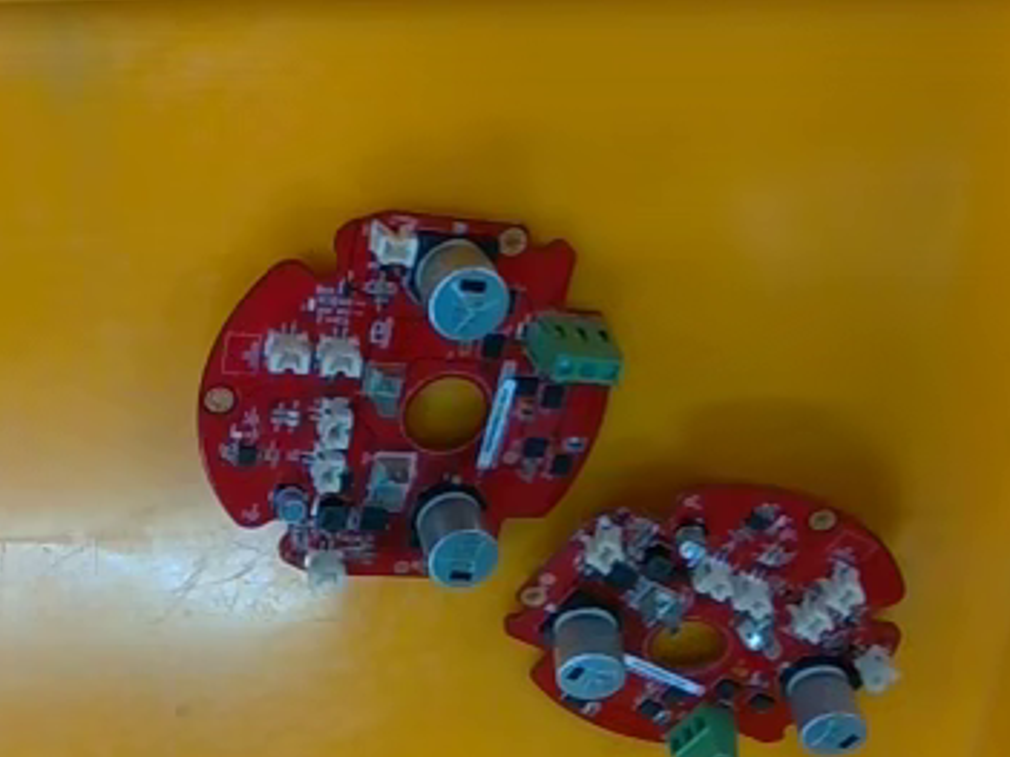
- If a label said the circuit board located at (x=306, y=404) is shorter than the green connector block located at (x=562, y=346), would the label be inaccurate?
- Yes.
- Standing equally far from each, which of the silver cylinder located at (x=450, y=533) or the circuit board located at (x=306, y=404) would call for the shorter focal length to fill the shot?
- The circuit board.
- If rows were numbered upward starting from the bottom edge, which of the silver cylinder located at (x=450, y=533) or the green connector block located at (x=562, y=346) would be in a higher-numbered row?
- The green connector block.
